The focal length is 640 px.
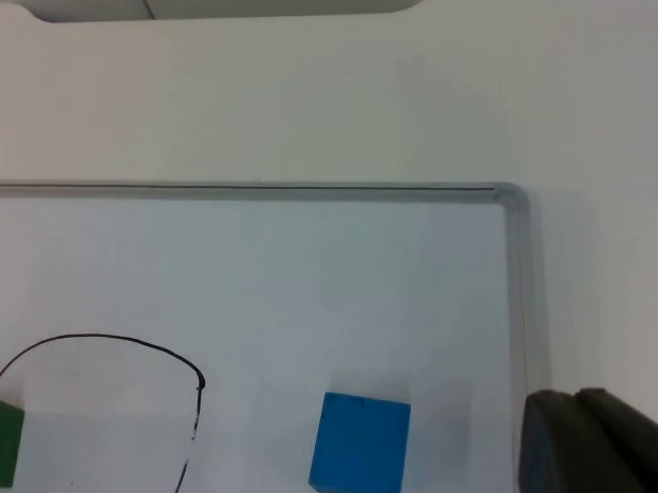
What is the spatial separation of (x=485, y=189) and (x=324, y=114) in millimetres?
148

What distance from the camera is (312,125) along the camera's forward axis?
529mm

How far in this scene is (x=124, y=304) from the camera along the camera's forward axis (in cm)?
46.8

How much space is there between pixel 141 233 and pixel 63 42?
24.2 centimetres

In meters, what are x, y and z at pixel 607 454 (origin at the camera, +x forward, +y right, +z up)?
(0.093, 0.040, -0.030)

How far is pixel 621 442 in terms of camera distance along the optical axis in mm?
97

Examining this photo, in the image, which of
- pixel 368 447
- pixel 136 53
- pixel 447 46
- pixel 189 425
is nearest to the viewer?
pixel 368 447

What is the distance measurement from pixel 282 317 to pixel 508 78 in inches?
10.51

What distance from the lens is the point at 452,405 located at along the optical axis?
1.322 ft

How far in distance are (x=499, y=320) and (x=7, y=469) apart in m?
0.334

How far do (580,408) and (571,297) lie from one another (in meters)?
0.343

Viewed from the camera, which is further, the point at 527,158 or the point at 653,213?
the point at 527,158

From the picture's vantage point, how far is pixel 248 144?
52.8 cm

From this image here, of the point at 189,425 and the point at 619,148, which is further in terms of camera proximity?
the point at 619,148

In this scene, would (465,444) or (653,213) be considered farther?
(653,213)

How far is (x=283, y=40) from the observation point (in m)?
0.580

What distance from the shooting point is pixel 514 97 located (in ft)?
1.690

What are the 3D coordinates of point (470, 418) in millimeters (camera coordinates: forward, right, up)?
(398, 87, -107)

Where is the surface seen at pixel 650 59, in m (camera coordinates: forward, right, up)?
(0.516, 0.252, 0.147)

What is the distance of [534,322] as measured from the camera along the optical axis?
1.389 ft

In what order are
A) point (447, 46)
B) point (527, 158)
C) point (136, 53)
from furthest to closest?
point (136, 53), point (447, 46), point (527, 158)

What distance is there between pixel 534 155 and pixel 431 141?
0.078 meters

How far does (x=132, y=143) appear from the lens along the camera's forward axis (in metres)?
0.544
